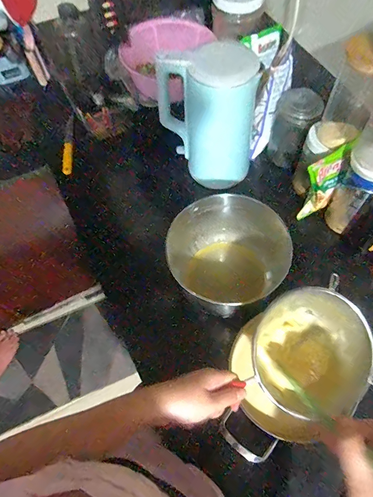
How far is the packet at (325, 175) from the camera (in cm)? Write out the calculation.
Edge pixels: (354, 140), (297, 220)
Real size ≈ 21.0 cm
Size in pixels = √((354 − 297)² + (220 − 140)²) = 98 px
Focal length ≈ 310 px
Depth = focal length × real size / size in pixels = 310 × 21.0 / 98 = 66.4 cm
